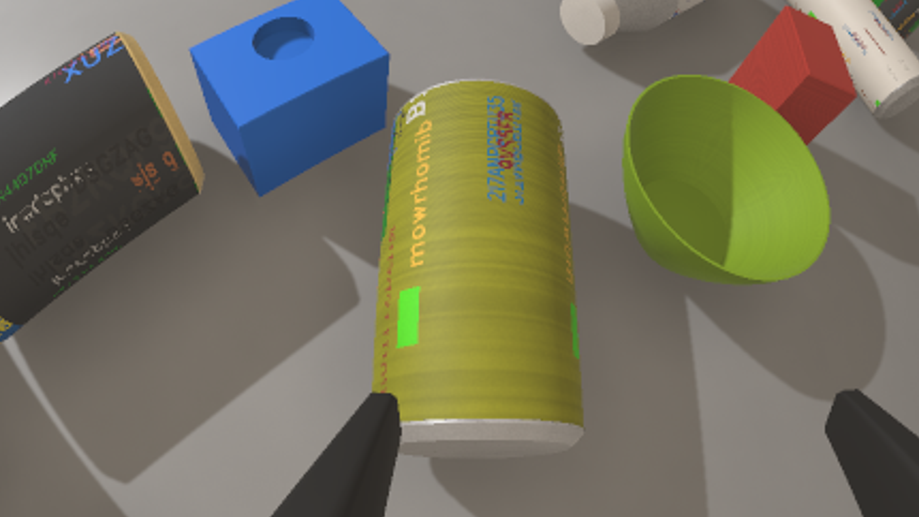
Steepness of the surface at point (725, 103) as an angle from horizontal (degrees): 72°
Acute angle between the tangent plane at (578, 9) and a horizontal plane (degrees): 90°
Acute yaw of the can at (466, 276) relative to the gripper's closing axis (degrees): 87°
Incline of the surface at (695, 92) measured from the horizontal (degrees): 73°
